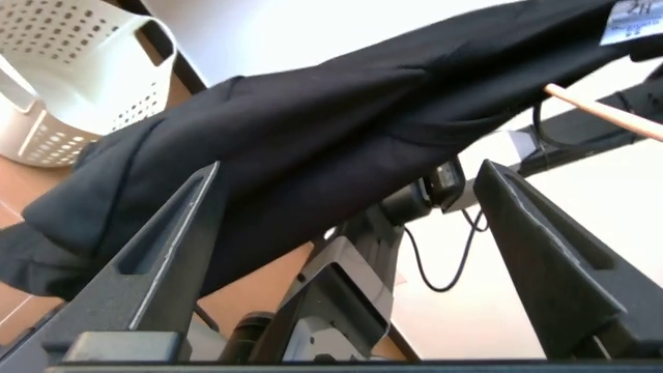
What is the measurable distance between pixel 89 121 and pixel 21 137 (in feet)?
0.978

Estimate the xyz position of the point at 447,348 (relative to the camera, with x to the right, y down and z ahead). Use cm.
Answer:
(71.5, 98.1, 203.0)

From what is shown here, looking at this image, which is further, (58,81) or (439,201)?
(58,81)

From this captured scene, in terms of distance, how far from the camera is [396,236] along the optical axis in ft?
1.932

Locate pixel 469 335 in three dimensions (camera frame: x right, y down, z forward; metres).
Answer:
(0.805, 0.848, 1.914)

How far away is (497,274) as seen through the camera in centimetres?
163.2

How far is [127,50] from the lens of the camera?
994 mm

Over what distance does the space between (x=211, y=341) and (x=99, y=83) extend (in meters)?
0.866

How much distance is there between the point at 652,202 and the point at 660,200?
0.023 metres

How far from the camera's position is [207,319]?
0.964 meters

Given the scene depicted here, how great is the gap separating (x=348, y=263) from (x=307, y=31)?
103.0 centimetres

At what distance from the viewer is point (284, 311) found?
0.404 meters

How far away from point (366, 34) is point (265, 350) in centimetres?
110.5

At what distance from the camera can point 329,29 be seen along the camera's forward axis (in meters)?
1.205

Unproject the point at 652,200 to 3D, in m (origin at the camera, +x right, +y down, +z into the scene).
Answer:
(1.180, 0.049, 1.217)

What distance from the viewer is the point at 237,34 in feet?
4.281

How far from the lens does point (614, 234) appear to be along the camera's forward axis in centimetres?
132.5

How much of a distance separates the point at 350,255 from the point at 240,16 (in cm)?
114.1

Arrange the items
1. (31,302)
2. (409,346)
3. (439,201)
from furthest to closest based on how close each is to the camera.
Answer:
1. (409,346)
2. (31,302)
3. (439,201)

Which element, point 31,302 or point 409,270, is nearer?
point 31,302

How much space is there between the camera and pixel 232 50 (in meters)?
1.347

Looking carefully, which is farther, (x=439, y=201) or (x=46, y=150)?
(x=46, y=150)

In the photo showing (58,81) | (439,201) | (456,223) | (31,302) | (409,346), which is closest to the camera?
(439,201)
